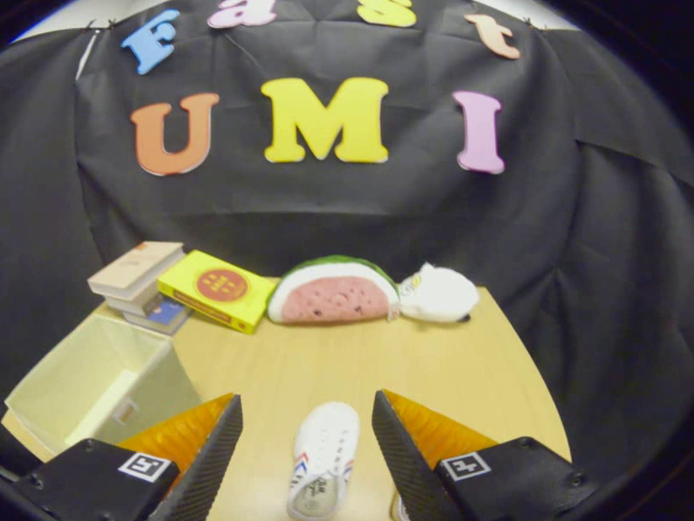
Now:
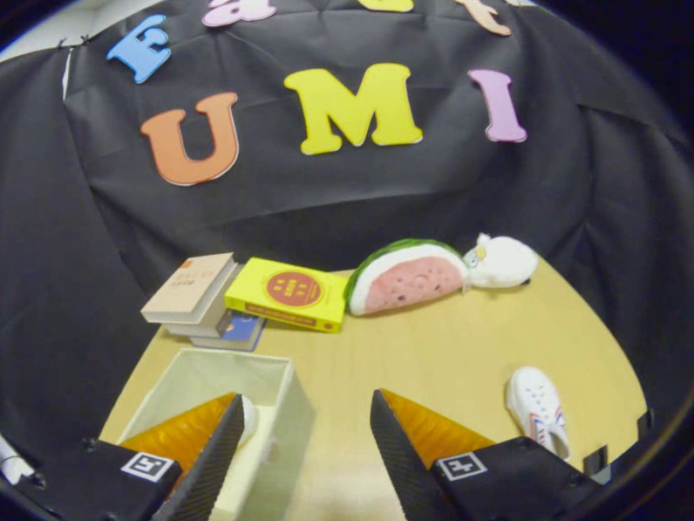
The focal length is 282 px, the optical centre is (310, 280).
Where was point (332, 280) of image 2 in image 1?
[262, 284]
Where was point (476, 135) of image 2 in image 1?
[446, 161]
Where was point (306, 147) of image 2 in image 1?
[270, 154]
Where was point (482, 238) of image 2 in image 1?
[425, 267]
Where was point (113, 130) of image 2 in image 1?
[109, 114]
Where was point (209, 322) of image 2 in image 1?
[139, 301]
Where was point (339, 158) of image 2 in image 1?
[300, 168]
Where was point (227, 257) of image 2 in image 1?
[177, 247]
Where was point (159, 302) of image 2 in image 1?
[104, 275]
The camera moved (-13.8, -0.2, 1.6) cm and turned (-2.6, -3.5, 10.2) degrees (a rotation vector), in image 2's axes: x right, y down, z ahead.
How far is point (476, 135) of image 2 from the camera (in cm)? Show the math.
Match in image 1: (446, 161)
Lens distortion: too large to triangulate
Depth by eye ≈ 64.1 cm
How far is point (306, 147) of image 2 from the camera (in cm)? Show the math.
Match in image 1: (270, 154)
Lens distortion: too large to triangulate
Depth by eye ≈ 72.5 cm
